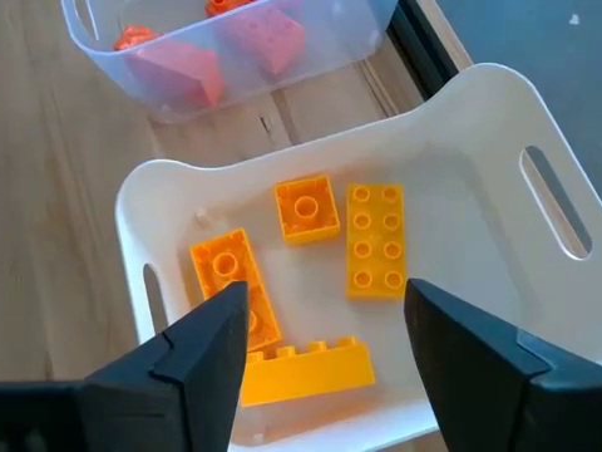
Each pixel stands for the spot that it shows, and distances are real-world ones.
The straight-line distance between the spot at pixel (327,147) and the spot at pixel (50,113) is 0.210 meters.
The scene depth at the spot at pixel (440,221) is 0.254 meters.
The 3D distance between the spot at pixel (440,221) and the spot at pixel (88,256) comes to 0.223 meters.
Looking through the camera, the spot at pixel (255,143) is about 0.279 meters away.
